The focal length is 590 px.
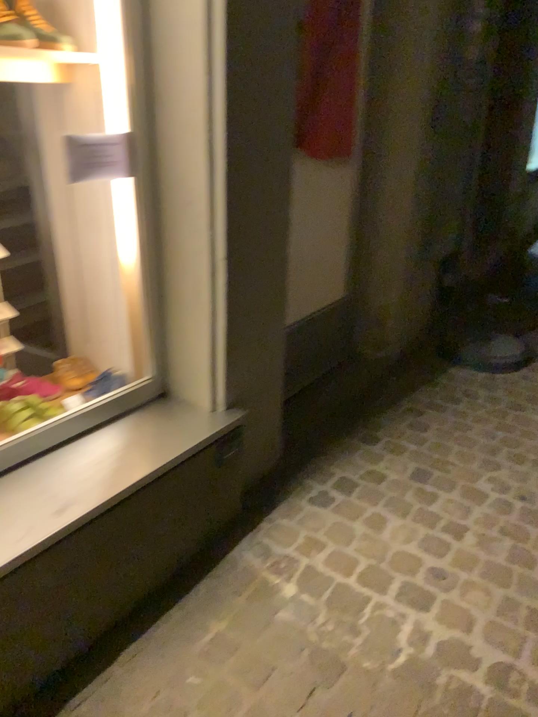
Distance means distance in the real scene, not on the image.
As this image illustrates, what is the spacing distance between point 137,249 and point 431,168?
5.35 feet

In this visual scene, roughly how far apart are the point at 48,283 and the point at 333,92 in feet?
3.80

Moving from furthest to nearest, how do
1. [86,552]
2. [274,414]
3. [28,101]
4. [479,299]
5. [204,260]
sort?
[479,299] > [274,414] > [28,101] > [204,260] > [86,552]

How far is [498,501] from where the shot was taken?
2.05 metres

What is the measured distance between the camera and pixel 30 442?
62.2 inches

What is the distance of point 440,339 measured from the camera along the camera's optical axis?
3295 millimetres

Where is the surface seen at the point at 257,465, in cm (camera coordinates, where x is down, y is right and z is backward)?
(42, -4, -215)

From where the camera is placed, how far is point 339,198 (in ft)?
9.22

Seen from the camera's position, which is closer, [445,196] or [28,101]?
[28,101]

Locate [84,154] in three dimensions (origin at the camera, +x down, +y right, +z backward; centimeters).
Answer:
(-54, -50, -161)

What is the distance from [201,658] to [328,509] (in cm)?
68

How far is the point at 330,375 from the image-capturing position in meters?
2.97

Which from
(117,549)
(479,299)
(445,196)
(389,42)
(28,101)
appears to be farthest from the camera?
(479,299)

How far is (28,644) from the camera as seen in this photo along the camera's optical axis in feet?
4.50

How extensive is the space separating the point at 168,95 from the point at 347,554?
1437 mm

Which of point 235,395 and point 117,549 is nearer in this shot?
point 117,549

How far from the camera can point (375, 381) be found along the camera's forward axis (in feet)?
9.63

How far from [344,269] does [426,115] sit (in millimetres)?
798

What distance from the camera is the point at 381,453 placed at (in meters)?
2.35

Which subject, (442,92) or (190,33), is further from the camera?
(442,92)

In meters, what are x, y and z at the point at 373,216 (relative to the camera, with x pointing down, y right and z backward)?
(-0.65, 0.51, -2.86)

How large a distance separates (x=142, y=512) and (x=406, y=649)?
776mm

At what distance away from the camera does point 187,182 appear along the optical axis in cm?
161
